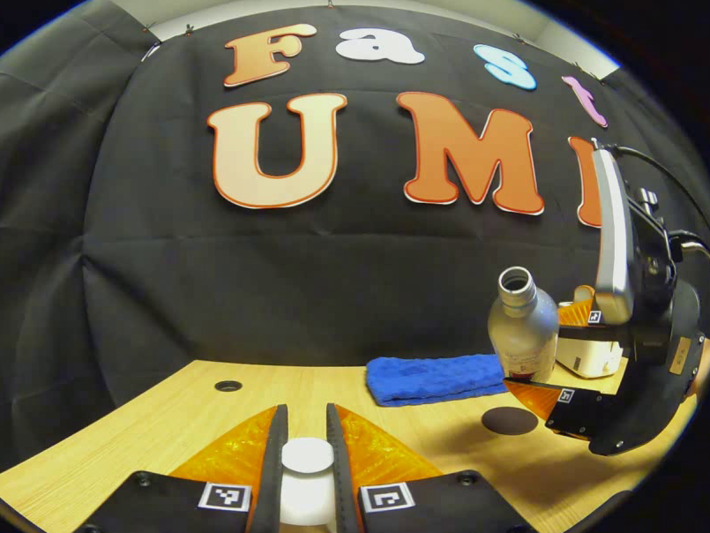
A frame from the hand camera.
Estimate how far from the lens the surface at (300, 377) is. Reply in plain English. Answer: 53 cm or so.
How far is the surface at (165, 273) from me, looking through this camera? Reply in plain English. Answer: Its depth is about 53 cm.
Give me the difference in range between the surface at (450, 435) and the surface at (320, 486), the first being farther. Reply in plain English. Answer: By about 23 cm.
Less than 40 cm from the camera: is that where the surface at (525, 224) is? (Y/N) Answer: N
